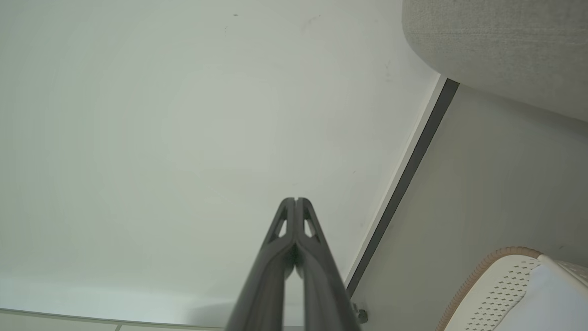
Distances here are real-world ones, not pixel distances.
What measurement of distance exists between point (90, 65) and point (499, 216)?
993 mm

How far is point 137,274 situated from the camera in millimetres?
915

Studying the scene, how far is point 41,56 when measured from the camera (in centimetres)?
57.6

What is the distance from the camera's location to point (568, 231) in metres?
0.360

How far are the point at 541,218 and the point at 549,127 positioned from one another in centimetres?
16.9

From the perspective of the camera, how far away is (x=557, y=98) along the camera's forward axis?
20.4cm

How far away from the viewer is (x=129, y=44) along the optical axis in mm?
583

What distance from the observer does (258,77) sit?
0.633 meters

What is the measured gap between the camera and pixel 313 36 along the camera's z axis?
0.599 m

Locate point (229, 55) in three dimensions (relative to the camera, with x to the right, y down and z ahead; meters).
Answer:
(-0.153, -0.261, 0.608)

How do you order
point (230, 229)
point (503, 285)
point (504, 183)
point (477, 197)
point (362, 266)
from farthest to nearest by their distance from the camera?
1. point (362, 266)
2. point (230, 229)
3. point (477, 197)
4. point (504, 183)
5. point (503, 285)

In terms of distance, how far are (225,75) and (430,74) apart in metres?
0.528

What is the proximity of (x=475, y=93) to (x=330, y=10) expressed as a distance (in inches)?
16.19

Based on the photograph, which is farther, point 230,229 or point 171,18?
point 230,229

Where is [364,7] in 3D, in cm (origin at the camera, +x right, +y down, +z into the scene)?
(16.1, -36.1, 57.8)

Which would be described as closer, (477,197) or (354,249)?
(477,197)

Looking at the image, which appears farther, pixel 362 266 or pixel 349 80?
pixel 362 266

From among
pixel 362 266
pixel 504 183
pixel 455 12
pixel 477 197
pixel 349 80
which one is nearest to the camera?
pixel 455 12

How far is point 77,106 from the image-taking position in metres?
0.634

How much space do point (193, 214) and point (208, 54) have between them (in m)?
0.489

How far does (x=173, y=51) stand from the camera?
59.6 cm

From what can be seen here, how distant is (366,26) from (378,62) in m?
0.088

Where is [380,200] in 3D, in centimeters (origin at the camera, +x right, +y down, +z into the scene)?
(29.8, 11.8, 83.1)
